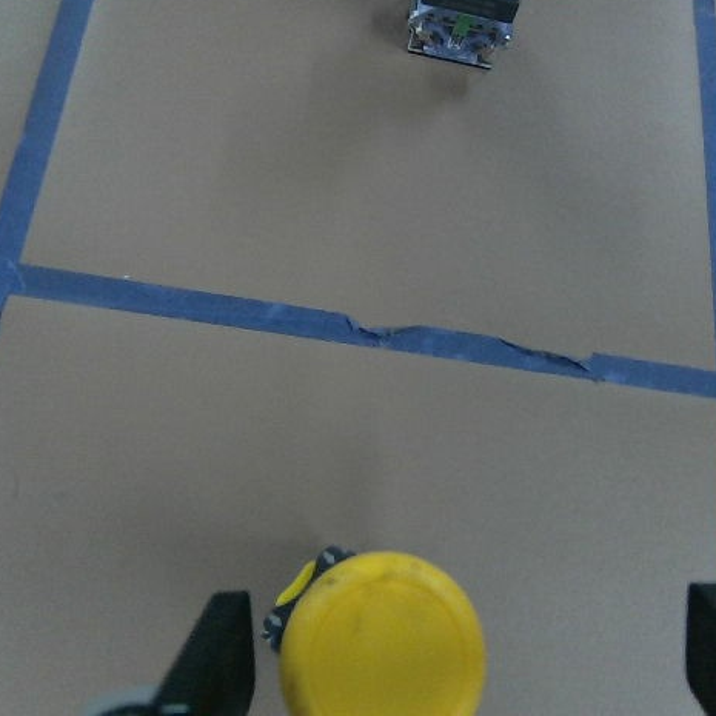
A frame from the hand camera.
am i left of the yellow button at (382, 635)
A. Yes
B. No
B
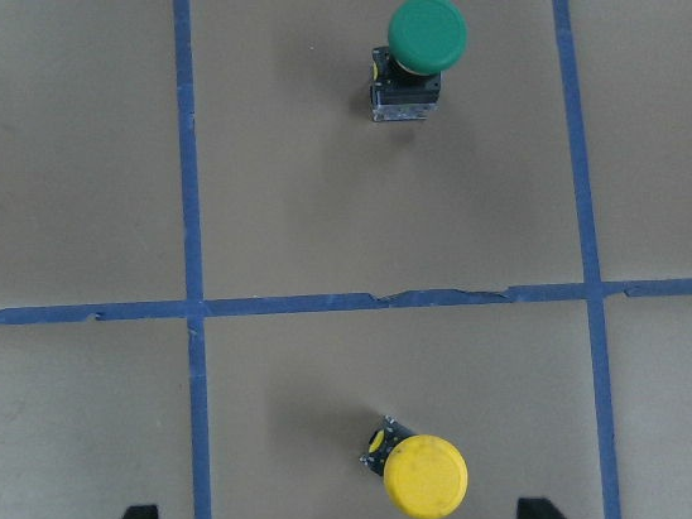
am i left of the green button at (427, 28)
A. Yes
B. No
A
